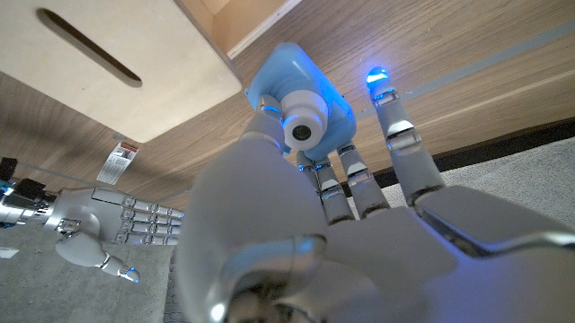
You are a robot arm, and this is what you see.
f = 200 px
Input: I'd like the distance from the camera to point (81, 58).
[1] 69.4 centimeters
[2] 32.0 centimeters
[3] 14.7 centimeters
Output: 3
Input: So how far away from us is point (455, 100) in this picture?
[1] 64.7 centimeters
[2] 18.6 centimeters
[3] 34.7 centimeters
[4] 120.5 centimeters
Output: 3
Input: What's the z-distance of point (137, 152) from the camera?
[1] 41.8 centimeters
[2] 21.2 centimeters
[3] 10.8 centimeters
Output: 1
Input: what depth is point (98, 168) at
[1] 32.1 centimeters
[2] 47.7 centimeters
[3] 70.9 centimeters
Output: 2
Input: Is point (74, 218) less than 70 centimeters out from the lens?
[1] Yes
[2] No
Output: 1
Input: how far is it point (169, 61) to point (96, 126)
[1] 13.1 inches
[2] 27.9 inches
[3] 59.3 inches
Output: 1
